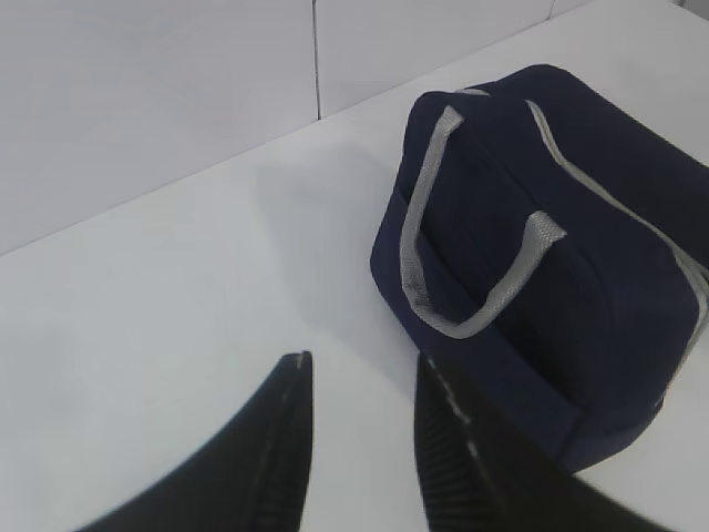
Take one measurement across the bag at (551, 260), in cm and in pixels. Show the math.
Actual span: about 21.7 cm
Edge pixels: (402, 157), (687, 353)
Apparent span = sqrt((687 - 402)^2 + (353 - 157)^2) = 346 px
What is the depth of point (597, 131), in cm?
34.6
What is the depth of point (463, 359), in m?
0.387
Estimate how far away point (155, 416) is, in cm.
43.8
